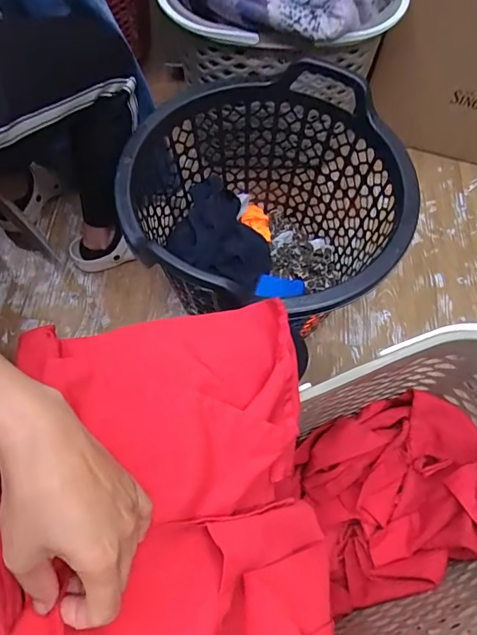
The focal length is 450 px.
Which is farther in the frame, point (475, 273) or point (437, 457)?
point (475, 273)

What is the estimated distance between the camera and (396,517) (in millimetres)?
751

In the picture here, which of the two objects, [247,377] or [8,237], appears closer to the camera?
[247,377]

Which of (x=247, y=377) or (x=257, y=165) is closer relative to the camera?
(x=247, y=377)

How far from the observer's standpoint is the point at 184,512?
0.41 m

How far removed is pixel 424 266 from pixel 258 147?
45.1 cm

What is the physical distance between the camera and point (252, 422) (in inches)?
18.11

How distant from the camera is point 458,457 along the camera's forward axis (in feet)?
2.25

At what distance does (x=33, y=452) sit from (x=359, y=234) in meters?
0.70

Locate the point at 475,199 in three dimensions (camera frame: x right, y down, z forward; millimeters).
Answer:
(564, -280, 1065)

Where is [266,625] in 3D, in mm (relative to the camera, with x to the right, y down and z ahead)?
(23, 259, 377)

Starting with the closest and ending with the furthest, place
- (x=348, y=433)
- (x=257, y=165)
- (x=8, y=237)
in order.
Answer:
(x=348, y=433) < (x=257, y=165) < (x=8, y=237)

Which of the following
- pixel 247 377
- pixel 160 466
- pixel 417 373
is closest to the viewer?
pixel 160 466

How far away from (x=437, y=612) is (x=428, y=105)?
967 millimetres

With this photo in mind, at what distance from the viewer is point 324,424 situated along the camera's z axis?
0.72m

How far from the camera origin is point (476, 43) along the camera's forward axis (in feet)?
2.83

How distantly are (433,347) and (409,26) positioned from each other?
2.234ft

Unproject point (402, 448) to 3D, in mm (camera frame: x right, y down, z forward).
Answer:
(262, 209, 714)

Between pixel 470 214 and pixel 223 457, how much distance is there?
90.8 centimetres

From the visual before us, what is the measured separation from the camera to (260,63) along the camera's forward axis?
0.79 meters

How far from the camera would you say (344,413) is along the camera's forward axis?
0.72 metres

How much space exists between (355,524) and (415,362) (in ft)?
1.05

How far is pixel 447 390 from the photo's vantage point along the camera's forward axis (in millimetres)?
668
